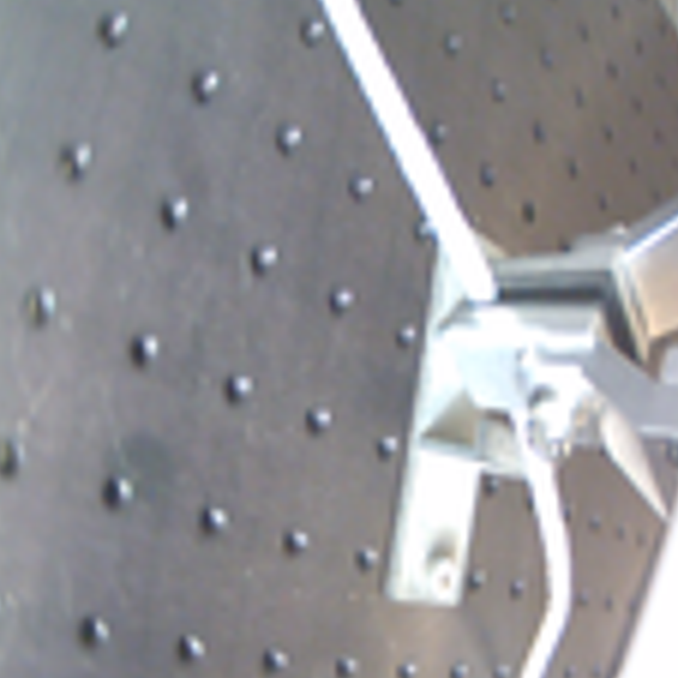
Q1. Estimate the distance between the camera and the spot at (591, 69). Answer in a sentence.
A1. The z-distance from the camera to the spot at (591, 69) is 9.8 inches.

Q2. Report the depth value at the spot at (189, 393). Answer in a sentence.
A2. The distance between the lens and the spot at (189, 393) is 5.6 inches.

Q3. What is the distance between the camera and the spot at (63, 237)? Answer in a sentence.
A3. The picture puts the spot at (63, 237) at a depth of 4.9 inches.

Q4. Of the spot at (159, 231) and the spot at (327, 651), which one is farther from the camera? Answer in a sentence.
A4. Of the spot at (327, 651) and the spot at (159, 231), the one with the larger depth is the spot at (327, 651).

Q5. What is the direct line distance between the spot at (189, 393) and the spot at (63, 237)? Answer in a sentence.
A5. The spot at (63, 237) lies at a distance from the spot at (189, 393) of about 1.6 inches.

Q6. depth of the spot at (345, 441)
Answer in a sentence.
A6. From the lens, the spot at (345, 441) is about 6.7 inches away.

Q7. depth of the spot at (525, 585)
Answer in a sentence.
A7. Measured from the camera, the spot at (525, 585) is 8.7 inches away.

